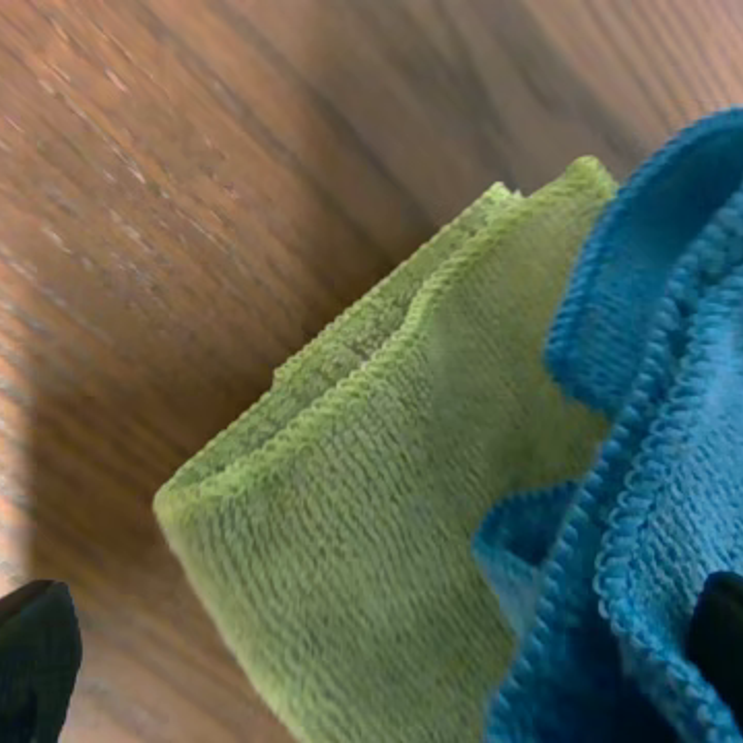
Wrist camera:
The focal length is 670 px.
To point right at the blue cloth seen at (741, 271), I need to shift 0.059 metres right and 0.041 metres up.
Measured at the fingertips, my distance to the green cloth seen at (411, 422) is 0.039 metres.
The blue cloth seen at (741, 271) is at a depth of 0.104 metres.
